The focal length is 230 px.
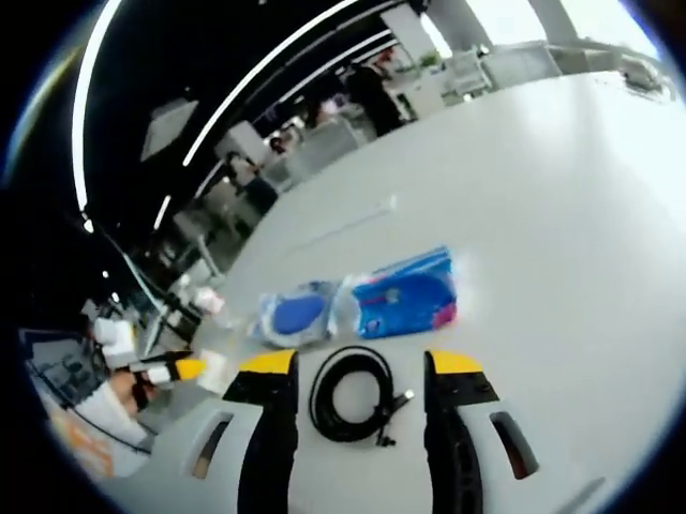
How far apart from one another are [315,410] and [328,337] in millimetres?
99

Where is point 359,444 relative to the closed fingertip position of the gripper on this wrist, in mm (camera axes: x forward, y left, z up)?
(38, 8, -140)

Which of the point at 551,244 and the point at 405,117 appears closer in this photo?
the point at 551,244

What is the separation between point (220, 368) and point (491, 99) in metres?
1.15

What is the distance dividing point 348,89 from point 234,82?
2.46 metres

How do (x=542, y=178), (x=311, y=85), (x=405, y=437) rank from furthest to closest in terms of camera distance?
(x=311, y=85)
(x=542, y=178)
(x=405, y=437)

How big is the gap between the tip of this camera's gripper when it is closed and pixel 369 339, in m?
0.14

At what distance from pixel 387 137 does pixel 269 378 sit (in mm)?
952

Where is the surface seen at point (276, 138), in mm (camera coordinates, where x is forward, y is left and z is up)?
(2558, 1032, 1445)

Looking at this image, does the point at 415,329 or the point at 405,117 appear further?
the point at 405,117

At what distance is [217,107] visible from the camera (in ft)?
9.70

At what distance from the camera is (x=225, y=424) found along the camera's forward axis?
45mm

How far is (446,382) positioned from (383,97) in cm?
282.5

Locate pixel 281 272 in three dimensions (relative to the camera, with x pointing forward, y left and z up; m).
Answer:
(0.532, 0.181, -0.054)

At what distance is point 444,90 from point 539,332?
3249 millimetres

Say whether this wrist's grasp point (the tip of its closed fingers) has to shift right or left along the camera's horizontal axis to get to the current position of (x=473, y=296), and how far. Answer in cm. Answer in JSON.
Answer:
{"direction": "right", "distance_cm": 11.7}

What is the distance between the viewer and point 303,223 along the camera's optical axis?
66.8 cm

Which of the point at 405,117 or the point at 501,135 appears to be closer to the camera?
the point at 501,135

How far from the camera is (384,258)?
1.154 feet

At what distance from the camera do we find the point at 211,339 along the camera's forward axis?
20.46 inches

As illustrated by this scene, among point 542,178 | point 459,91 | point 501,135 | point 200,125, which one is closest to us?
point 542,178

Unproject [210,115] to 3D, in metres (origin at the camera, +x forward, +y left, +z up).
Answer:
(2.986, 2.669, 2.489)

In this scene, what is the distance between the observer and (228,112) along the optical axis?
3.43 meters

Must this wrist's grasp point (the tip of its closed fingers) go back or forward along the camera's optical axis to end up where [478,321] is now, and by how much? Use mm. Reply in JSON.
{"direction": "forward", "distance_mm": 70}

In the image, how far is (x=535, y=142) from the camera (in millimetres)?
313

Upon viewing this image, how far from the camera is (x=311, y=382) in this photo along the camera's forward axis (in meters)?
0.26

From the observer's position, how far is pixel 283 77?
354.3 centimetres
